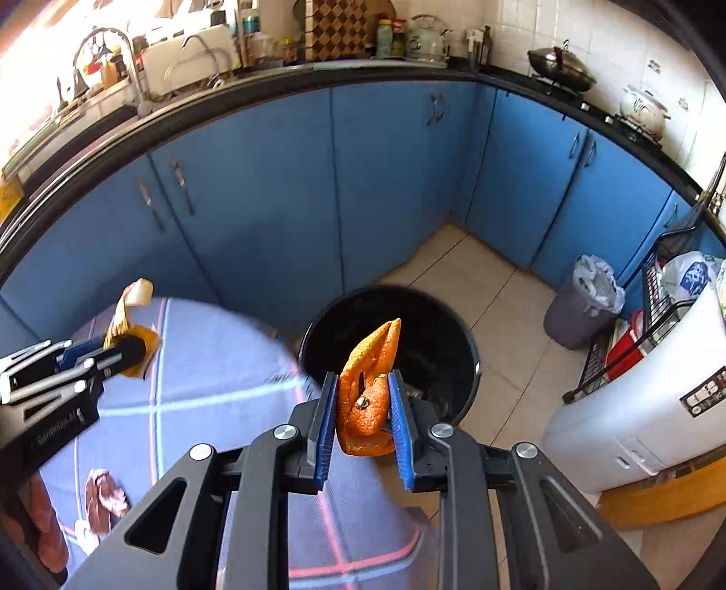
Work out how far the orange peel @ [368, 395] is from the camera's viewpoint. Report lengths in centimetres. Roughly 11.5 cm.
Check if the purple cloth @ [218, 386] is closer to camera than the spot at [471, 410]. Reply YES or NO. YES.
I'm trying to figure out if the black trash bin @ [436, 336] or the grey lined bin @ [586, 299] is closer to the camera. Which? The black trash bin.
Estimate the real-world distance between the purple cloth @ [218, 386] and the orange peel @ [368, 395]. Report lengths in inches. Roughly 7.0 in.
